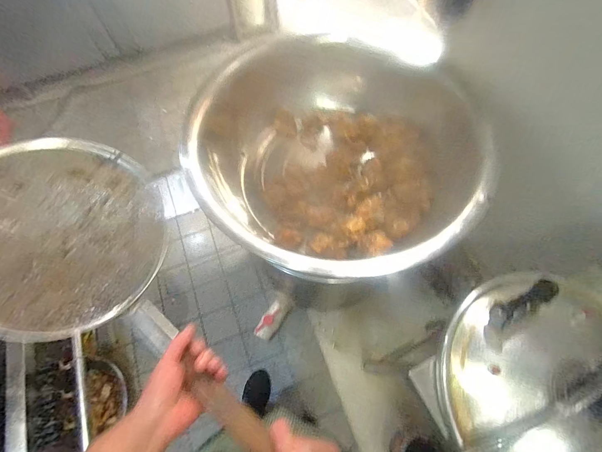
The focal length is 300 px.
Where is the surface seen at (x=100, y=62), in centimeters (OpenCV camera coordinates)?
(-136.0, -110.6, 203.5)

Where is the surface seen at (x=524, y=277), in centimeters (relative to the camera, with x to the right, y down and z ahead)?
(40.7, 9.4, 54.6)

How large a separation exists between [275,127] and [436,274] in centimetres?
83.2

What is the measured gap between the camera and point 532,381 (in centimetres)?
48.3

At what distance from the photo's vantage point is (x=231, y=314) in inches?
54.53

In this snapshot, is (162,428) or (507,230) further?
(507,230)

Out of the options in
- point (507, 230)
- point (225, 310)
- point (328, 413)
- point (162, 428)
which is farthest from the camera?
point (225, 310)

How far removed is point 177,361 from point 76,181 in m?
0.357

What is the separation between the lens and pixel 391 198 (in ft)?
2.754

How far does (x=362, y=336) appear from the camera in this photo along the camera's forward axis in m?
1.299

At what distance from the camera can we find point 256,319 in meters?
1.361

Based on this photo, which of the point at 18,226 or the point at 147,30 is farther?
the point at 147,30

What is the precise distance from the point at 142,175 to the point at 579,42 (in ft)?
3.171

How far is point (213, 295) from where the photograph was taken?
143.6 cm

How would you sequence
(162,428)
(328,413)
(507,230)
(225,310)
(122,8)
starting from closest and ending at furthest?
1. (162,428)
2. (507,230)
3. (328,413)
4. (225,310)
5. (122,8)

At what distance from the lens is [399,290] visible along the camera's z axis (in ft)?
4.107

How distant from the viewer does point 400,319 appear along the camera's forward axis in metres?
1.252

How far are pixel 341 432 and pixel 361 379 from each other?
0.215m

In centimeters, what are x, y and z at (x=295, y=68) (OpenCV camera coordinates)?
(-1.8, -49.3, 93.7)

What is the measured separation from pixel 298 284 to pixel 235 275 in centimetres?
34.0

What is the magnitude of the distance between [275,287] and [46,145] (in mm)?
952

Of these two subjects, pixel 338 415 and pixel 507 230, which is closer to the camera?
pixel 507 230

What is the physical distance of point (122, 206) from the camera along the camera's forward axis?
0.531m
